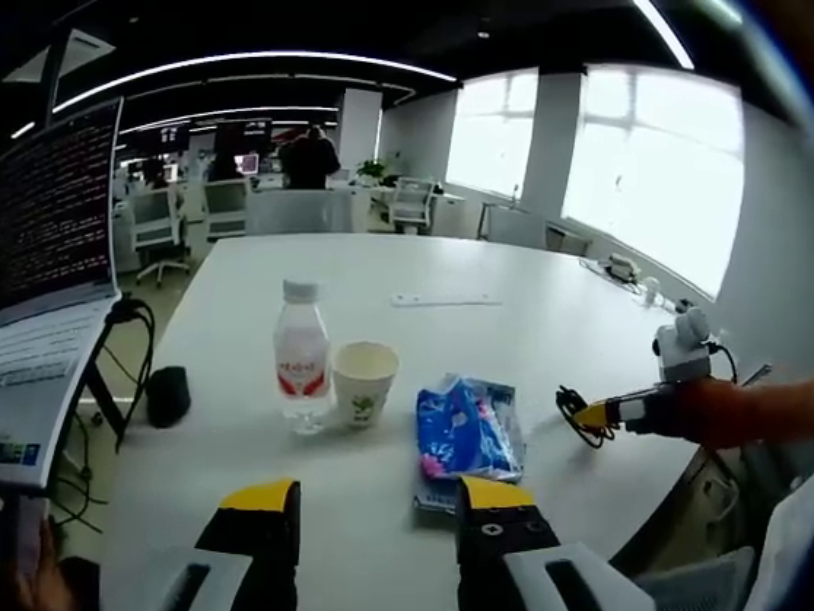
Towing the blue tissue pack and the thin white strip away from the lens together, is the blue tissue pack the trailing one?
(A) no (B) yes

(B)

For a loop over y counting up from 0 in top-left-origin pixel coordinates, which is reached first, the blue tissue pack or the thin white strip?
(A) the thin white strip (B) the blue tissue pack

(A)

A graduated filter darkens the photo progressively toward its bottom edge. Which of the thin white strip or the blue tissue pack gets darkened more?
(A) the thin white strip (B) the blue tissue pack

(B)

